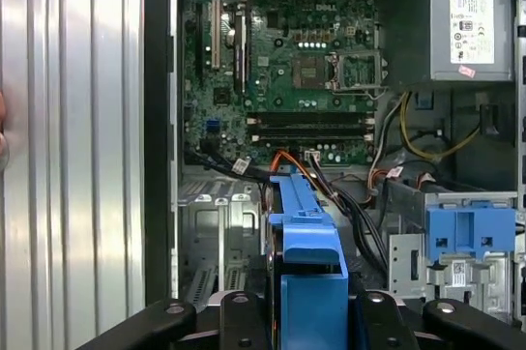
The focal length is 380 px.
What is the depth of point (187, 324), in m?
0.10
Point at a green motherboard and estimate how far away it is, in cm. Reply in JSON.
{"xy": [311, 62], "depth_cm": 48.9}
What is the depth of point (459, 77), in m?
0.36
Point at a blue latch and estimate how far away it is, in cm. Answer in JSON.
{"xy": [475, 229], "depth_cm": 34.5}
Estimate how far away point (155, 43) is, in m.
0.33
